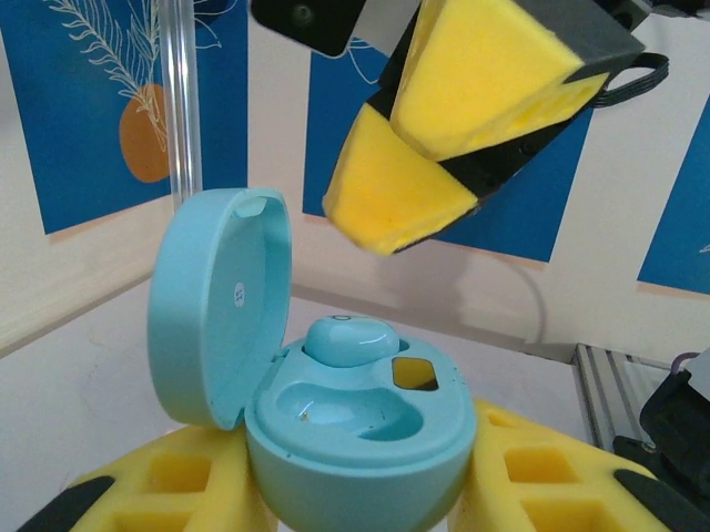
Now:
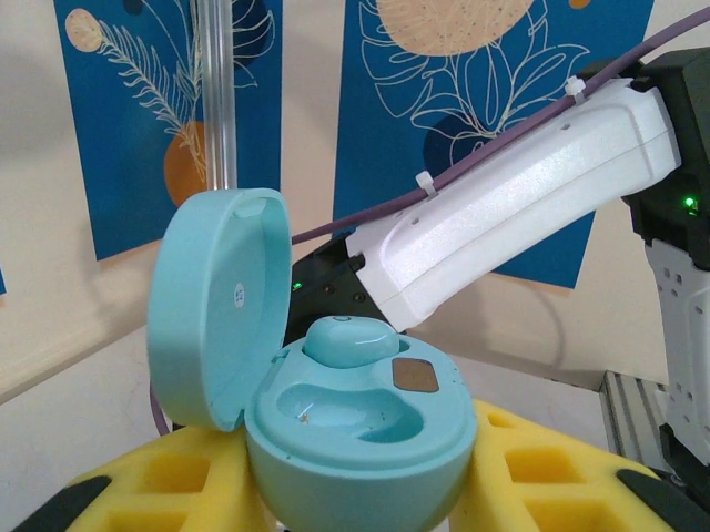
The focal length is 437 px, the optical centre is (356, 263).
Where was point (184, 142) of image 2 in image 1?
[142, 106]
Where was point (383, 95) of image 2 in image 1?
[356, 60]
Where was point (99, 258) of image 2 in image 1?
[47, 232]
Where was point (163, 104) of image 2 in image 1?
[116, 63]
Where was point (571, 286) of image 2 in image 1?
[546, 259]
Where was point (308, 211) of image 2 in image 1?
[278, 182]
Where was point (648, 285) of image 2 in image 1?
[620, 258]
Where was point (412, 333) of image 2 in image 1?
[385, 308]
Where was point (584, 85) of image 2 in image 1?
moved
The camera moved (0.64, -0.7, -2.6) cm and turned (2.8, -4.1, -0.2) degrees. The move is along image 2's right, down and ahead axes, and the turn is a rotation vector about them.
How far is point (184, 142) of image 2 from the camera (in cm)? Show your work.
In image 1: (142, 106)
Lens distortion: small
Without the rotation = (142, 106) rotated by (-2.8, 4.1, 0.2) degrees = (183, 134)
Parallax in y = 134 − 142 = -8 px, too small to triangulate
Depth ≈ 76.5 cm
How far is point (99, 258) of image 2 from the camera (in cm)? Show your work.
In image 1: (47, 232)
Lens distortion: small
Without the rotation = (47, 232) rotated by (-2.8, 4.1, 0.2) degrees = (92, 253)
Parallax in x = 92 − 99 = -7 px, too small to triangulate
Depth ≈ 64.9 cm
